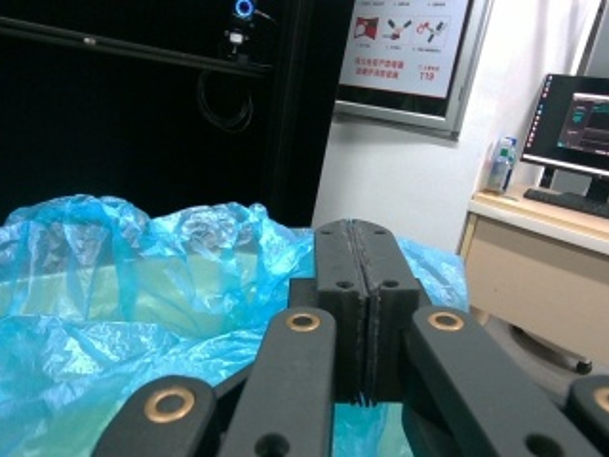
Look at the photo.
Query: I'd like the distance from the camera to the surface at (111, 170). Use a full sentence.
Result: The z-distance from the camera to the surface at (111, 170) is 1.36 meters.
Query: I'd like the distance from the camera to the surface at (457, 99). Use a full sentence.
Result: The z-distance from the camera to the surface at (457, 99) is 1.43 meters.
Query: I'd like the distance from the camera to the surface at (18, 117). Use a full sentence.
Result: The z-distance from the camera to the surface at (18, 117) is 1.13 meters.
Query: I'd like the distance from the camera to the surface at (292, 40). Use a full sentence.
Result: The z-distance from the camera to the surface at (292, 40) is 1.51 meters.
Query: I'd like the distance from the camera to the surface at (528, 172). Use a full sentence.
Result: The z-distance from the camera to the surface at (528, 172) is 1.86 meters.
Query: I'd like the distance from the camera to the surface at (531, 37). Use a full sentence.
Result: The z-distance from the camera to the surface at (531, 37) is 1.40 meters.
